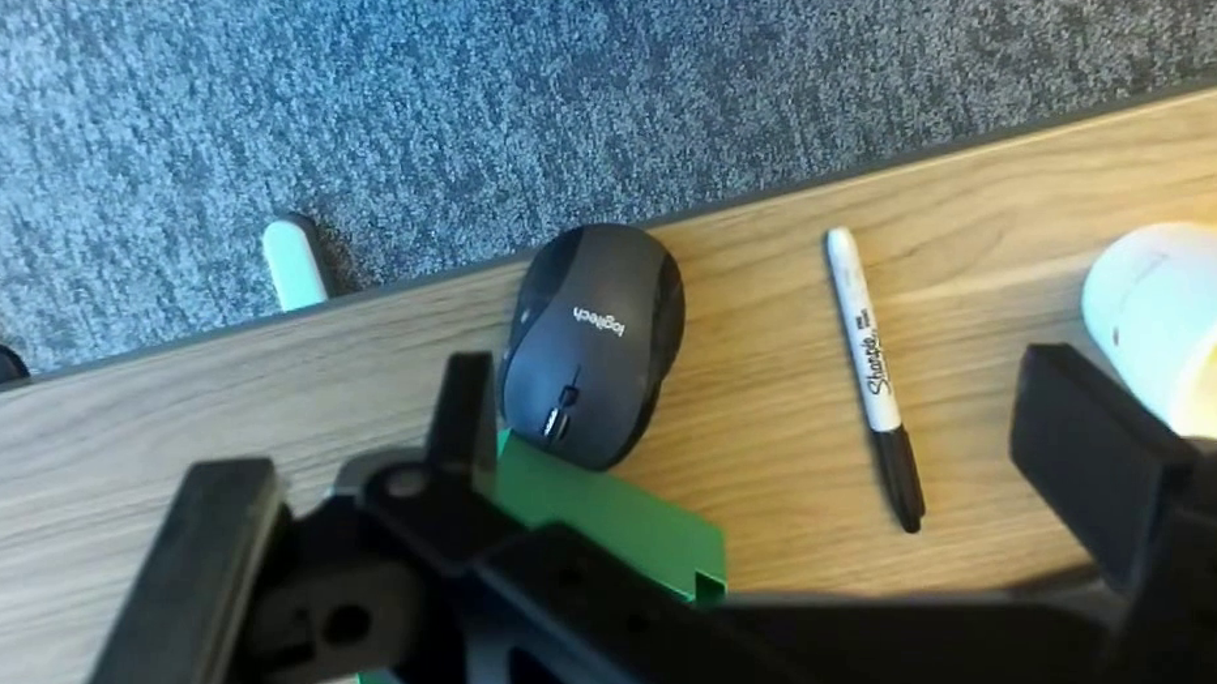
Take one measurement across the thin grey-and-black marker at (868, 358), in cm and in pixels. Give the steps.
Actual size ≈ 13.5 cm
Endpoints: (834, 229), (914, 533)
Size in pixels = sqrt((914 - 834)^2 + (533 - 229)^2) = 314 px
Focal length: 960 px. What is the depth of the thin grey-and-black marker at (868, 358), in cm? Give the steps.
Distance = focal length * actual size / size in pixels = 960 * 13.5 / 314 = 41.3 cm
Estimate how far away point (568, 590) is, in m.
0.09
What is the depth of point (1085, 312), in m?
0.38
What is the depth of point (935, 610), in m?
0.10
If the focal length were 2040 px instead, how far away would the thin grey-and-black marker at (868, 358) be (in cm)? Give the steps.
Distance = focal length * actual size / size in pixels = 2040 * 13.5 / 314 = 87.7 cm
